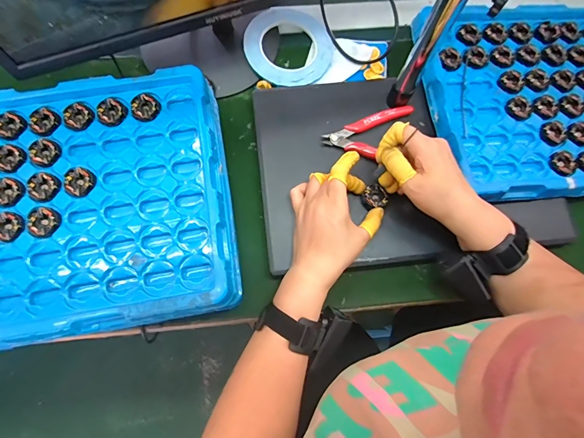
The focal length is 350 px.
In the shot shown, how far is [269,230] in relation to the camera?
1.422ft

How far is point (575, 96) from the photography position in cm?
47.4

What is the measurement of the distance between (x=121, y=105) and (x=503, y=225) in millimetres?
443

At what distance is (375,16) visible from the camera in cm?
53.5

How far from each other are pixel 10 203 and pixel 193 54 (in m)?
0.29

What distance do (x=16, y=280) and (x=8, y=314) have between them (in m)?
0.03

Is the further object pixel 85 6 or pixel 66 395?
pixel 66 395

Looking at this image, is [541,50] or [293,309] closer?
[293,309]

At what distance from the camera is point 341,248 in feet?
1.22

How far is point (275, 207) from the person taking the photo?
0.44m

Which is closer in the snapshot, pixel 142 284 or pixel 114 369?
pixel 142 284

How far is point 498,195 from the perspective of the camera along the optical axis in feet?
1.36

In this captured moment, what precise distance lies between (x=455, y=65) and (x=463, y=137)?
10.4 centimetres

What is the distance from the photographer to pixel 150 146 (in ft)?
1.31

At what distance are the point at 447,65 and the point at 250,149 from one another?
0.28 m

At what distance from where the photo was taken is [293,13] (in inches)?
19.63

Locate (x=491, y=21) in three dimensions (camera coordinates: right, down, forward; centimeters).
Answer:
(27.7, -27.4, 49.2)

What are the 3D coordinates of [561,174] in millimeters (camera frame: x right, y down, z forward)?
(338, -55, 444)

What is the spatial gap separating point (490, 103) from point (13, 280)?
1.947 feet

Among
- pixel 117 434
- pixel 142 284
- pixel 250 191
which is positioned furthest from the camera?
pixel 117 434

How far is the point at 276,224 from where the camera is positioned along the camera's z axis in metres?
0.43

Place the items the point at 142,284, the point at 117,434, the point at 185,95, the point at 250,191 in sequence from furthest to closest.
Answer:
the point at 117,434 > the point at 250,191 > the point at 185,95 > the point at 142,284

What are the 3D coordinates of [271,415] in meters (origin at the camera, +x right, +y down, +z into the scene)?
(-0.019, 0.183, 0.331)
